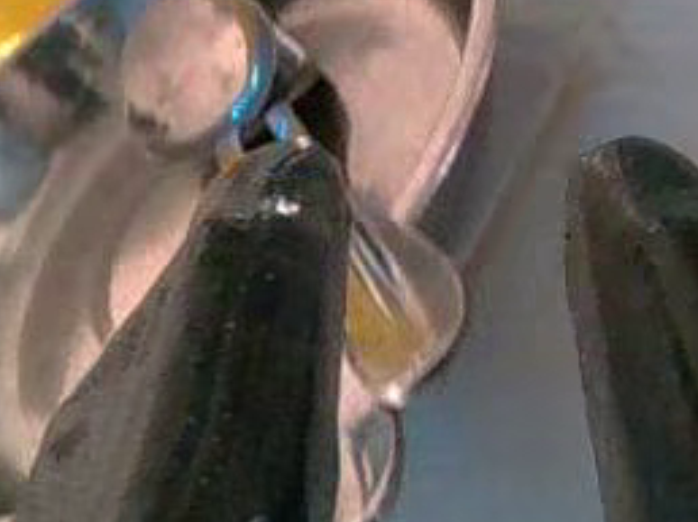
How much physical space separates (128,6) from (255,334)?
0.207 metres

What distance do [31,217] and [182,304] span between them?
0.649 ft

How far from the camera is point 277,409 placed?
6.6 centimetres

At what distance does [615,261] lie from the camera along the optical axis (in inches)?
3.25

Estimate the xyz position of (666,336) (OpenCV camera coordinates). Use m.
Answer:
(0.021, 0.005, 0.071)

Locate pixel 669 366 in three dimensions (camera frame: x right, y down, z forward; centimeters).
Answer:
(2.0, 0.7, 7.0)

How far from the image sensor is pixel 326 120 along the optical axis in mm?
203

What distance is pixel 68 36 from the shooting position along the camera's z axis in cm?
26.4

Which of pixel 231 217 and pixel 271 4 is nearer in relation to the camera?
pixel 231 217

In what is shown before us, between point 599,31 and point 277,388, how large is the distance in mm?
142

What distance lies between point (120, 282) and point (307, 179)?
0.529ft

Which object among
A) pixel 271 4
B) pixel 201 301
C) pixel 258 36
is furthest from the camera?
pixel 271 4

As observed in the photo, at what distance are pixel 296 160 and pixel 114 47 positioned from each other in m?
0.184

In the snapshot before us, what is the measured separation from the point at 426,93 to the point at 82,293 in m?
0.092

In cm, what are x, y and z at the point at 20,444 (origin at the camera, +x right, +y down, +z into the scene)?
(-6.4, 3.5, 22.3)

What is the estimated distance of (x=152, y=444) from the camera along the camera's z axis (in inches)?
2.48

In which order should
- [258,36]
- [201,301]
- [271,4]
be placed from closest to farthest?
[201,301]
[258,36]
[271,4]

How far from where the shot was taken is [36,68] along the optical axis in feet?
0.863

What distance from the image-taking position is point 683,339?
2.73 inches

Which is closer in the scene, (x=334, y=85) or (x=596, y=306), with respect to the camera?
(x=596, y=306)

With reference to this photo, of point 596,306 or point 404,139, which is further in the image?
point 404,139

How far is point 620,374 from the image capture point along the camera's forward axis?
0.080 metres

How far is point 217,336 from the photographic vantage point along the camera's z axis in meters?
0.069
